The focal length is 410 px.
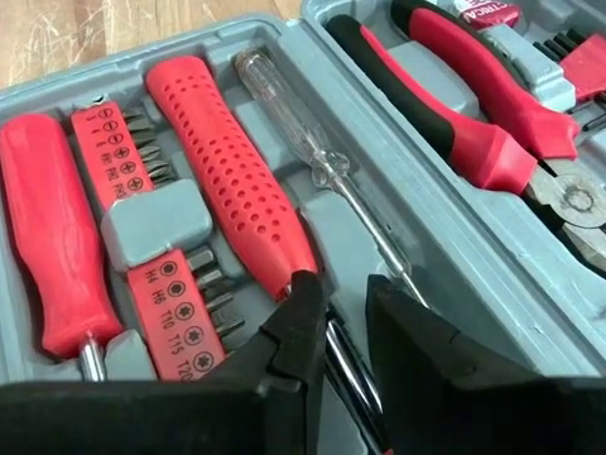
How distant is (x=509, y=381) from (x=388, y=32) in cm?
16.4

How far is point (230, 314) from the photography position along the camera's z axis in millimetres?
106

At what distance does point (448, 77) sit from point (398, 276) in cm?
9.1

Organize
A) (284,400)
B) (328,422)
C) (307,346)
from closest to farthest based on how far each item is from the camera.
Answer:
1. (284,400)
2. (307,346)
3. (328,422)

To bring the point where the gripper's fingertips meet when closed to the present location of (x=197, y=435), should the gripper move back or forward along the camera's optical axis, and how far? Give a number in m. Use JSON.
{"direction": "back", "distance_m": 0.073}

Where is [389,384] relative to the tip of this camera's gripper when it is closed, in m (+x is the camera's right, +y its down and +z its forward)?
(0.005, 0.013, -0.026)

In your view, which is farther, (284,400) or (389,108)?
(389,108)

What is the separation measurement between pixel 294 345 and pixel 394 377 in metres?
0.024

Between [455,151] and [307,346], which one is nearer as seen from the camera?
[307,346]

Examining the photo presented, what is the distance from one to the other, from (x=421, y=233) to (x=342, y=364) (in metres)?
0.041

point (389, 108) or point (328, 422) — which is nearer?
point (328, 422)

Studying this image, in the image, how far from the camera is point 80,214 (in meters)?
0.116

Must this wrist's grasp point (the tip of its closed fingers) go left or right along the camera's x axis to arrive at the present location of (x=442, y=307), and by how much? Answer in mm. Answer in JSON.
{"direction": "right", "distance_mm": 26}

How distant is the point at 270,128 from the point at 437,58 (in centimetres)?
8.0

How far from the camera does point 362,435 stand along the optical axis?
9.7cm

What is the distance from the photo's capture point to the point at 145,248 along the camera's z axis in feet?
0.354

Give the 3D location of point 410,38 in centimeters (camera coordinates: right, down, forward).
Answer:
(4.7, -8.2, 17.6)

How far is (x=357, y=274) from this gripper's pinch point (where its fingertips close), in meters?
0.007

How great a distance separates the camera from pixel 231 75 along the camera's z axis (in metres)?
0.152

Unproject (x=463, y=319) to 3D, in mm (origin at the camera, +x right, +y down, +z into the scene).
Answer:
(43, 24, 107)

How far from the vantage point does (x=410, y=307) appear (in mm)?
84

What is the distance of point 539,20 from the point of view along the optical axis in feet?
0.613

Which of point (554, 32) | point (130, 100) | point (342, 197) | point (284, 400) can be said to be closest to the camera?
point (284, 400)

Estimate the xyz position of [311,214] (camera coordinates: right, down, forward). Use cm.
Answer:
(0.2, -0.4, 11.6)

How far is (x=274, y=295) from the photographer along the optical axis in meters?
0.111

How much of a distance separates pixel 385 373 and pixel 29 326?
0.285ft

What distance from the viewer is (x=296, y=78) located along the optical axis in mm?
140
